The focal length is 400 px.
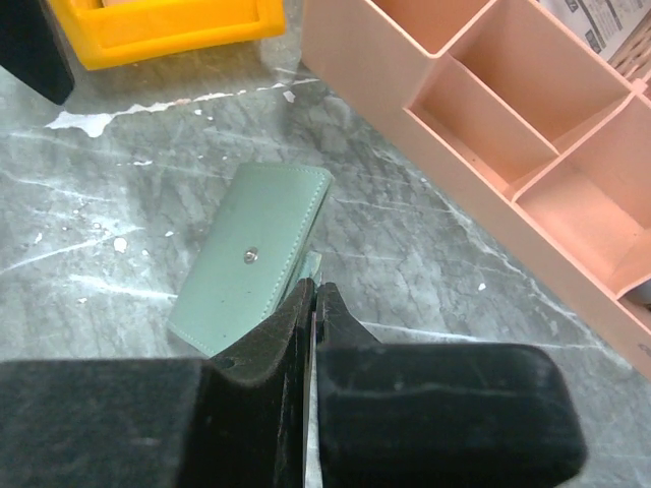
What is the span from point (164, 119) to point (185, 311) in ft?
0.41

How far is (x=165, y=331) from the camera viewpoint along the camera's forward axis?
231mm

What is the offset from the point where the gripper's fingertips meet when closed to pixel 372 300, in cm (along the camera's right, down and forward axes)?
(2.8, 2.0, 9.9)

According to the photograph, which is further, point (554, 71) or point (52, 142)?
point (52, 142)

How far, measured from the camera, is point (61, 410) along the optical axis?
0.103 feet

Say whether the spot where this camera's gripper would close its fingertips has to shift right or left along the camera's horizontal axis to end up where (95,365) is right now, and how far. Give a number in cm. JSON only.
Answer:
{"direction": "left", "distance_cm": 1.7}

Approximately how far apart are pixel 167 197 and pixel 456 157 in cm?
17.4

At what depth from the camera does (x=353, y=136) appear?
266mm

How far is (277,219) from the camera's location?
0.649 ft

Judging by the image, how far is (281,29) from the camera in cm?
24.2

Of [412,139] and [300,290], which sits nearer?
[300,290]

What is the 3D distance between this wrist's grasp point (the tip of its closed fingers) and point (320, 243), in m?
0.10

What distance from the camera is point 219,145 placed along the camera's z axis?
0.26 metres

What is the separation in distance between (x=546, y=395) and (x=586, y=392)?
0.28m

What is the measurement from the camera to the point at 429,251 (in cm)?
25.8

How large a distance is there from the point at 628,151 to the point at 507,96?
0.236ft

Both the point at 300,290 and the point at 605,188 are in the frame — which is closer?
the point at 300,290

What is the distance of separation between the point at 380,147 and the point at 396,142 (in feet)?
0.04

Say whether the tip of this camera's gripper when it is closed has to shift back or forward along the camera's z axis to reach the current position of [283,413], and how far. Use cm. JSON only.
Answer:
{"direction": "back", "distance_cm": 9.4}

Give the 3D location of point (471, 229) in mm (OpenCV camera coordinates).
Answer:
(91, -8, 264)

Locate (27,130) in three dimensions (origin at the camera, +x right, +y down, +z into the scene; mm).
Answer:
(-188, -68, 244)

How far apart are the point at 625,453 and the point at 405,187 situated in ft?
0.71

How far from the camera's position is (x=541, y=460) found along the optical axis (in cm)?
2.9

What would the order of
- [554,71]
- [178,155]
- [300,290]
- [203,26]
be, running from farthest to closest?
[178,155] > [203,26] > [554,71] > [300,290]

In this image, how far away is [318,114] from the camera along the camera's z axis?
0.875ft

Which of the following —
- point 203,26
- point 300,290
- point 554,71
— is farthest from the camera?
point 203,26

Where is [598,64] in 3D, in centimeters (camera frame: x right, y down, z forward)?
(12.8, -8.5, 19.1)
